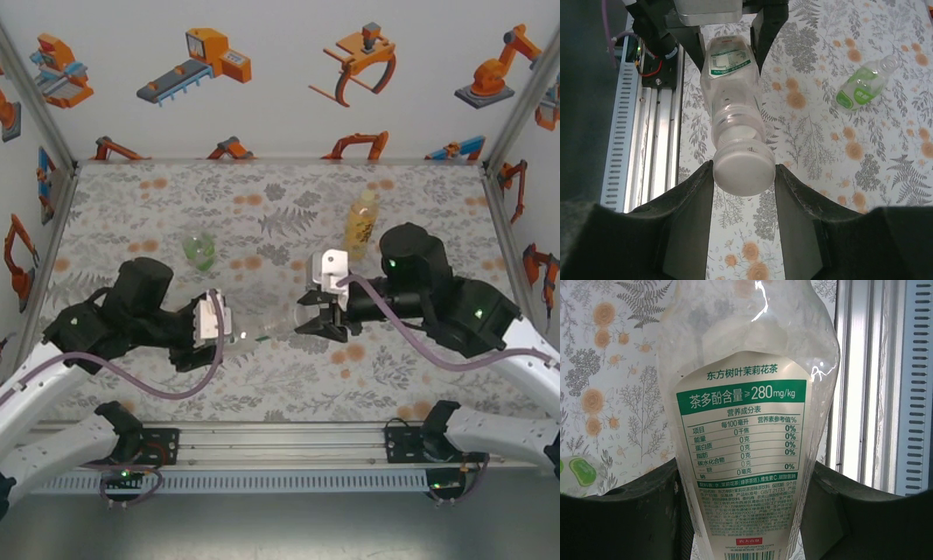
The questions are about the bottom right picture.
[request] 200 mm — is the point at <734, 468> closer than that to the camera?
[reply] yes
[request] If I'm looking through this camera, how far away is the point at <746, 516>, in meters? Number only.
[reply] 0.092
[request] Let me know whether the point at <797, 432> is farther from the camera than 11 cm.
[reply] no
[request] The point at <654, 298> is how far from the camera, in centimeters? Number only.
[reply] 36.8
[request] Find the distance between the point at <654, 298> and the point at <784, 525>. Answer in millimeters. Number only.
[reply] 398
